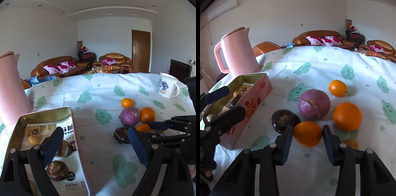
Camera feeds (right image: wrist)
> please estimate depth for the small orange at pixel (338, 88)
Roughly 17.2cm from the viewpoint.
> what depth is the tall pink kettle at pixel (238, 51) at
26.9cm or so.
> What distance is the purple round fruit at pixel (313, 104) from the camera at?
Roughly 12.3cm from the viewpoint.
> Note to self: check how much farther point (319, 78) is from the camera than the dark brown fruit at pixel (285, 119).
by 11.5cm
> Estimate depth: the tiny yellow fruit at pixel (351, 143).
9.1cm.
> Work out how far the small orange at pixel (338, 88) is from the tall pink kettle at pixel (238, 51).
Around 36.5cm.
